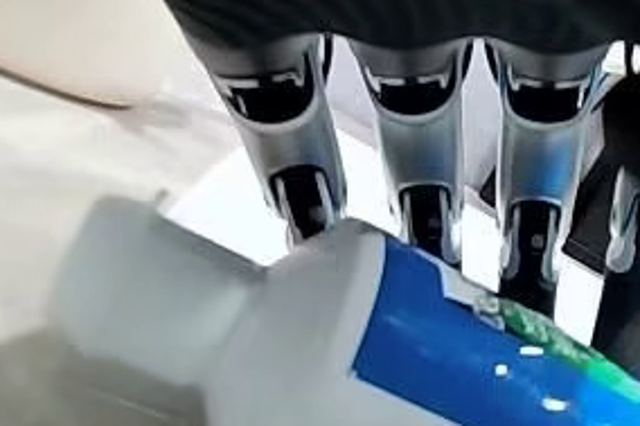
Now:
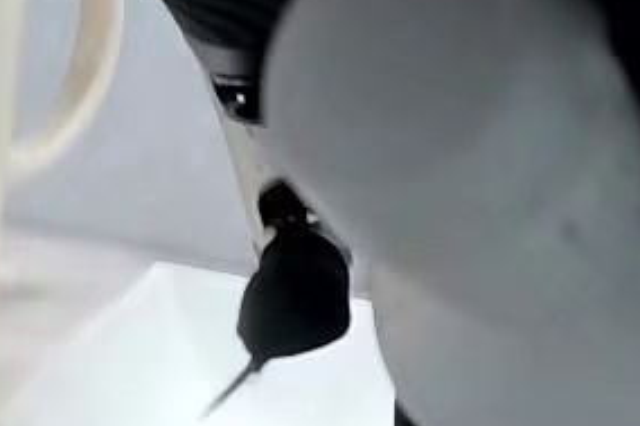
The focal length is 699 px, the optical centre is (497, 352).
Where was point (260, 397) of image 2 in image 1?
hidden
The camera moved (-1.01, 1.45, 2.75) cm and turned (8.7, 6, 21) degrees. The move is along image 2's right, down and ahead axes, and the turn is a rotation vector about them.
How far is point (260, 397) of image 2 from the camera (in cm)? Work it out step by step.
In image 1: hidden, so can't triangulate
Depth by eye ≈ 20.4 cm
